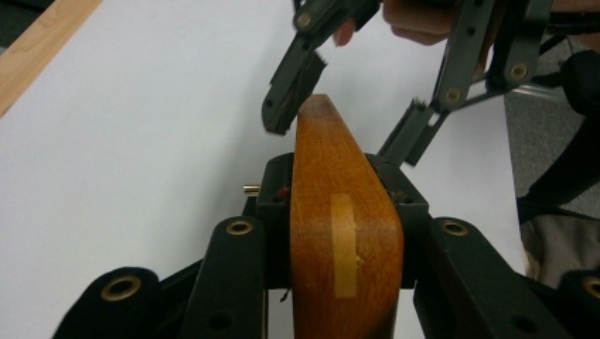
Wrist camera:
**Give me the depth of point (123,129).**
30.5 cm

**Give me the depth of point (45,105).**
31.9 cm

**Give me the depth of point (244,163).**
28.8 cm

